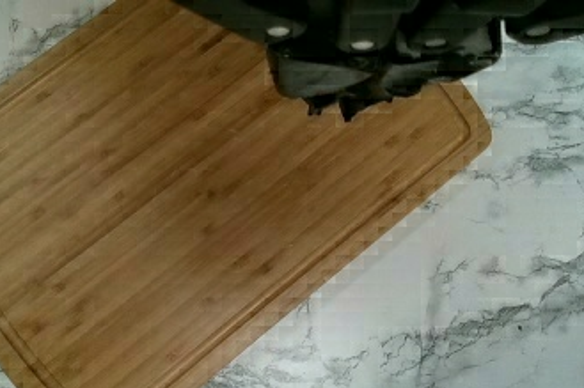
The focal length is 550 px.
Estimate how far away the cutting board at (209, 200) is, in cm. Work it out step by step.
Actual span ≈ 29.4 cm
Edge pixels: (71, 35), (296, 304)
Span in the image = √((296 - 71)² + (304 - 35)²) = 351 px
Distance = focal length × actual span / span in the image = 550 × 29.4 / 351 = 46.1 cm
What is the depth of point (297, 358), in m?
0.421
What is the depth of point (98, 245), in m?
0.429
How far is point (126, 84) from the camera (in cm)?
45.6
